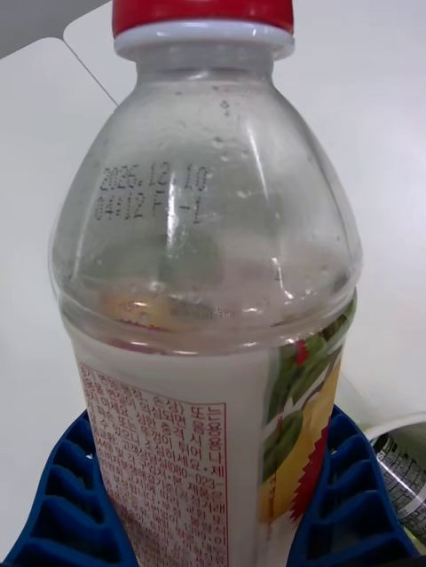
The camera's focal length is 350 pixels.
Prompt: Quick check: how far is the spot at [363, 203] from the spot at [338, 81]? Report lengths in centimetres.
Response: 23.3 centimetres.

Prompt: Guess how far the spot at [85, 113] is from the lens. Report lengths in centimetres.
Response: 58.0 centimetres.

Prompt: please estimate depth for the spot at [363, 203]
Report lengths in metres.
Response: 0.517 metres.

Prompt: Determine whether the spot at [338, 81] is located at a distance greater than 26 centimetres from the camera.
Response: Yes.

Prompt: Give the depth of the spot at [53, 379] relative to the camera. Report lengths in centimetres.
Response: 45.4 centimetres.

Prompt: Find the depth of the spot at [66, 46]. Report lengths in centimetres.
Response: 62.9 centimetres.

